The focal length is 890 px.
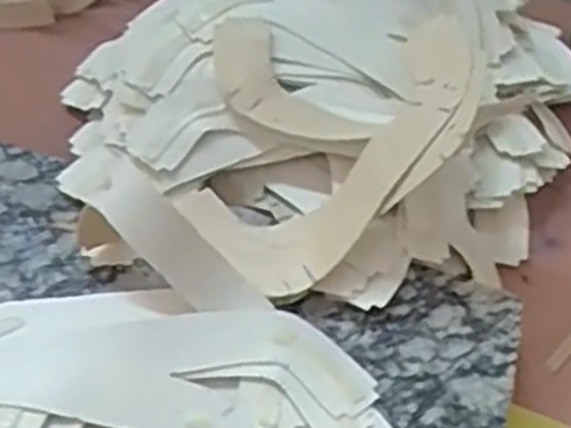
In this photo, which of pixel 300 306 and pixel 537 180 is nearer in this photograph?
pixel 300 306

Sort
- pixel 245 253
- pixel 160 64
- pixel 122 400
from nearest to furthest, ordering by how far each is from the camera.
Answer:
1. pixel 122 400
2. pixel 245 253
3. pixel 160 64

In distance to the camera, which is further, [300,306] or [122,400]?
[300,306]

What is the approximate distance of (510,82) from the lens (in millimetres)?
491

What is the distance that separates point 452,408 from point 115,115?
8.35 inches

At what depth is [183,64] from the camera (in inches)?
17.34

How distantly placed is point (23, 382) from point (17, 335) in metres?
0.027

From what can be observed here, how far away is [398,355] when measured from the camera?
1.288ft

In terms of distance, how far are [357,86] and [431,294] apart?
0.359ft

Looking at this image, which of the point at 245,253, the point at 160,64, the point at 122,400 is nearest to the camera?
the point at 122,400

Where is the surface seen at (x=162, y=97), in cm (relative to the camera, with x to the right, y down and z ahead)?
(-6.1, -5.7, 43.4)

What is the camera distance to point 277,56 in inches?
17.53

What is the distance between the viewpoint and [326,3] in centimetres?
44.6

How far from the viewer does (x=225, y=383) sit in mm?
366

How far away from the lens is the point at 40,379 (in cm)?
36.1

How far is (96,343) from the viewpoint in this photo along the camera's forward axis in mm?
372

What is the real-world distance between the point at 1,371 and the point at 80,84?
6.96 inches

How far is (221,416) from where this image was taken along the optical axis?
0.359 metres

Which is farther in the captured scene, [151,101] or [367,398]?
[151,101]

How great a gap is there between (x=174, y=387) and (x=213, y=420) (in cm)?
2.1

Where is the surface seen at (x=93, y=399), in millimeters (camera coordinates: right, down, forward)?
(-78, 75, 357)

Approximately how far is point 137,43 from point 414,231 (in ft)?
0.570

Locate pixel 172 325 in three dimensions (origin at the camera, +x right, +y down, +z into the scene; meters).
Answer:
(-0.047, 0.047, 0.372)
